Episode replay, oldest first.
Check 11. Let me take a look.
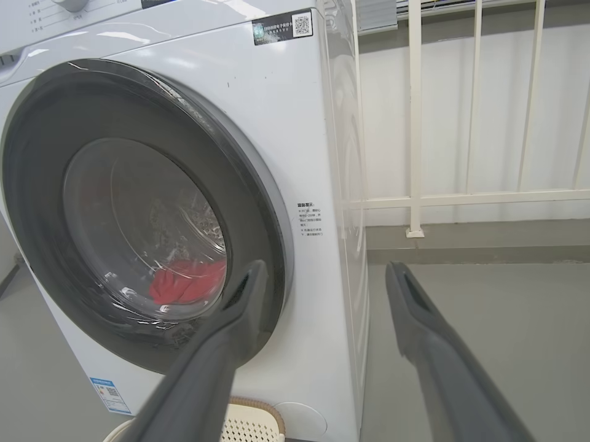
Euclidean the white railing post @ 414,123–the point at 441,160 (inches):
9
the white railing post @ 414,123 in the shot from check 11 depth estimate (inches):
47
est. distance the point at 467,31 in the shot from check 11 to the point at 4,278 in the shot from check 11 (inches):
99
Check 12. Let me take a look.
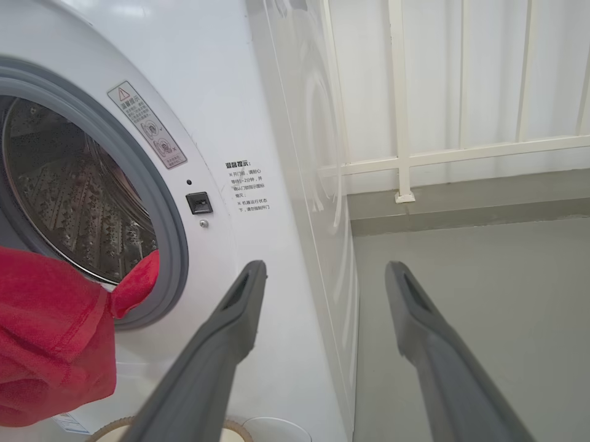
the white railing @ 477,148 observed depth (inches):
44
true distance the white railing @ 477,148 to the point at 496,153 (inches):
3
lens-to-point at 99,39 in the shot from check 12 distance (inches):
10
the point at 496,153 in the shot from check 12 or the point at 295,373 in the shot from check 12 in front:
point at 295,373 in the shot from check 12
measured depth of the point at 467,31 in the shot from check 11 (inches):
45
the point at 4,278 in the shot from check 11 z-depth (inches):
66
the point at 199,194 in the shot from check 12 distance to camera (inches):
12
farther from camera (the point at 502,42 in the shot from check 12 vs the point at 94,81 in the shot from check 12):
point at 502,42 in the shot from check 12
